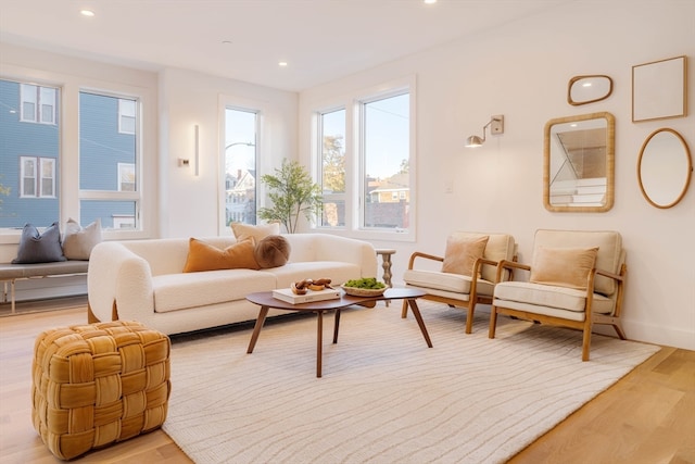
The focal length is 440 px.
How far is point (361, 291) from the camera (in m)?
2.992
